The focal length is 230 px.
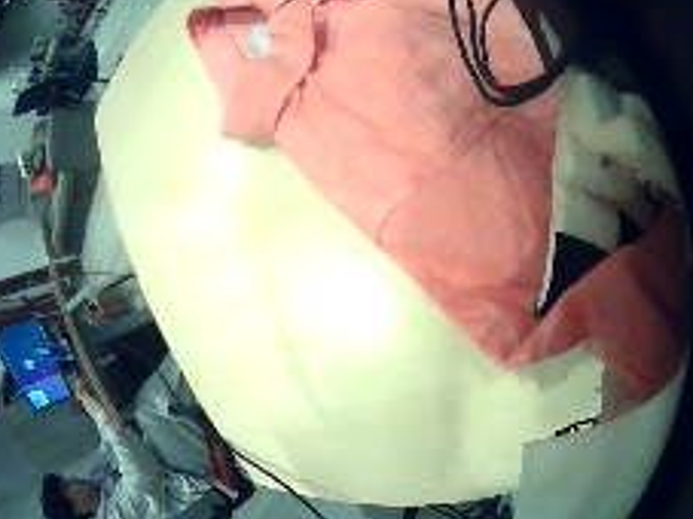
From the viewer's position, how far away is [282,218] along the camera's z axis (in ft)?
0.531

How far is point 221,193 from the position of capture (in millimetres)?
173

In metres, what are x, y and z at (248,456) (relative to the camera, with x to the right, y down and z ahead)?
(-0.126, 0.289, 0.236)

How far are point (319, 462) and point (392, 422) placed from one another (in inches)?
4.61

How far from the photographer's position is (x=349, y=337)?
16.3cm

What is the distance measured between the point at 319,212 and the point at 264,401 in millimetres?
199

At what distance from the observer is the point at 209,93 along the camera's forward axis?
160 mm

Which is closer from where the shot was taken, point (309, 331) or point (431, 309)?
point (431, 309)

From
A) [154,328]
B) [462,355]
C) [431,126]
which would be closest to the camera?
[431,126]

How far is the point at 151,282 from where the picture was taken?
230mm

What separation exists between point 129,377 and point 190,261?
159.6cm

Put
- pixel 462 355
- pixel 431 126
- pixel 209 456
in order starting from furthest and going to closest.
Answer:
pixel 209 456
pixel 462 355
pixel 431 126

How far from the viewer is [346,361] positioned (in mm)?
166

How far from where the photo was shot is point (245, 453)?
236 millimetres

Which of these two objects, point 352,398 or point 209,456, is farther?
point 209,456

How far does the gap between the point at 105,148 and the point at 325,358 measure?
474 mm

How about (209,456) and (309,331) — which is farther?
(209,456)

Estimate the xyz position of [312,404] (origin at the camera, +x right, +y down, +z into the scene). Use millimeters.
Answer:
(-25, 133, 183)

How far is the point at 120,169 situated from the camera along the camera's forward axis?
218mm

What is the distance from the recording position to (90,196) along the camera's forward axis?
1617 mm

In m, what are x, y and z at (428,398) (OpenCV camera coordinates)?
(0.067, 0.099, 0.152)

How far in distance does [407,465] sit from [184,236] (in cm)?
31.8

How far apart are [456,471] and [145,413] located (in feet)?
3.297
